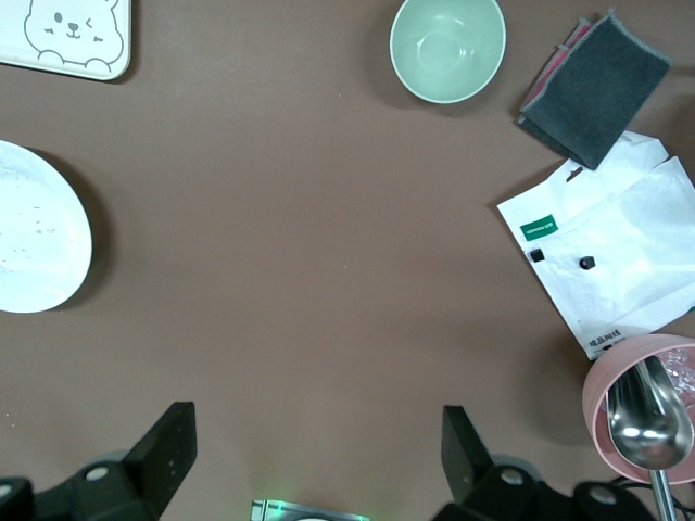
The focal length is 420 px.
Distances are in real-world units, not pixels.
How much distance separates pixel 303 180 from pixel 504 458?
0.507 meters

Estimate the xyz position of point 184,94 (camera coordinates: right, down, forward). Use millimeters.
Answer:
(-203, -204, 509)

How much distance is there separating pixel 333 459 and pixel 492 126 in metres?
0.531

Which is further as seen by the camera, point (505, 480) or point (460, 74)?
point (460, 74)

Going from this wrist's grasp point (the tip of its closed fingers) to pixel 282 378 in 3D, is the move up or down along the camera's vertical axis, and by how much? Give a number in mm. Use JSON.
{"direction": "down", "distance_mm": 110}

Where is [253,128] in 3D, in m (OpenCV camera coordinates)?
(-0.120, -0.165, 0.518)

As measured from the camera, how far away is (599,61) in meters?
0.475

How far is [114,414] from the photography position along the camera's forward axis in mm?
639

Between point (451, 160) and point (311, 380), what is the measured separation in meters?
0.362

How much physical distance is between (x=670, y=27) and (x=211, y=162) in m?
0.560

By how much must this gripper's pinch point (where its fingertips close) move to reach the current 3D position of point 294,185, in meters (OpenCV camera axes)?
(-0.060, -0.158, 0.371)

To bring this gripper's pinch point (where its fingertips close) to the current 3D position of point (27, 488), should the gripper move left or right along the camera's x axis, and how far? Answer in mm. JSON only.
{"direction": "left", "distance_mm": 74}

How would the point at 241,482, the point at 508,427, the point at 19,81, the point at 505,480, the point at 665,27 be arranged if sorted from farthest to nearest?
the point at 241,482 > the point at 508,427 > the point at 19,81 > the point at 665,27 > the point at 505,480

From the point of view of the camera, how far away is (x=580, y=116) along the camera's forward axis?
487mm

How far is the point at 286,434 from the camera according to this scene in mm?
640

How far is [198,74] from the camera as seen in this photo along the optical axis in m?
0.502

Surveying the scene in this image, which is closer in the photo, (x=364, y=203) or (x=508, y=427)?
(x=364, y=203)

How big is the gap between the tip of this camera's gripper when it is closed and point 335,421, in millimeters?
500

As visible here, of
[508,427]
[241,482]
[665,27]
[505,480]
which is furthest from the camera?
[241,482]

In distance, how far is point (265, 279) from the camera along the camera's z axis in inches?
22.50

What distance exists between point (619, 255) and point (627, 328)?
104 millimetres

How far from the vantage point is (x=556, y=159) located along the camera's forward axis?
1.694ft

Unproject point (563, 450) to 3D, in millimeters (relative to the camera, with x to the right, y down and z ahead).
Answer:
(323, 287, 632)

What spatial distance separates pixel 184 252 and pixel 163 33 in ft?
0.878

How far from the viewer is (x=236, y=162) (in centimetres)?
53.0

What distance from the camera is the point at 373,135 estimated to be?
1.692ft
